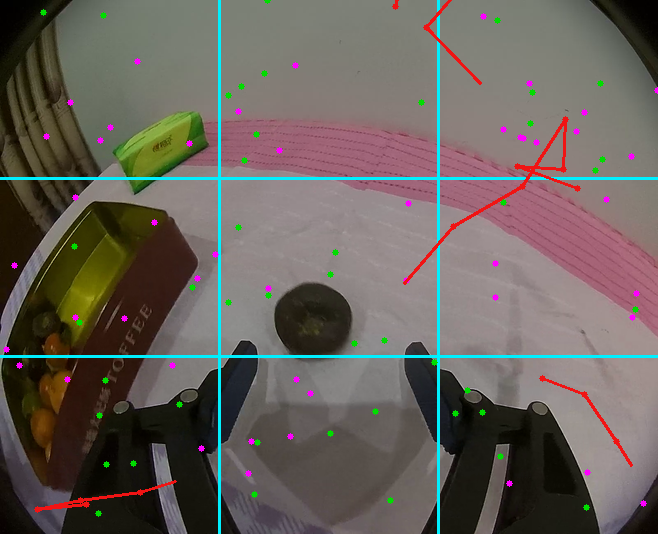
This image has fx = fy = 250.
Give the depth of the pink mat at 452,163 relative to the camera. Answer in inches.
10.0 in.
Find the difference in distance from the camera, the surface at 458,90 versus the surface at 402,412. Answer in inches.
3.7 in.
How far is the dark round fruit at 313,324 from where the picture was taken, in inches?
5.4 in.
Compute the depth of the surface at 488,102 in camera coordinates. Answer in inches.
8.3 in.
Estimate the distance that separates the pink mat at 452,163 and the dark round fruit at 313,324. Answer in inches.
9.9 in.
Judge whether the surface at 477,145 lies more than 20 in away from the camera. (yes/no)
No.
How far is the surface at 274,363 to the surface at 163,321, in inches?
3.6 in.
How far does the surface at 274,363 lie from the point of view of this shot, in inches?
5.6 in.
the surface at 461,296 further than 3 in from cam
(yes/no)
Yes.
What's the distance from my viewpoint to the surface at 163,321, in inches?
6.0 in.
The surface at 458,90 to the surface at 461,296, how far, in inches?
10.2 in.
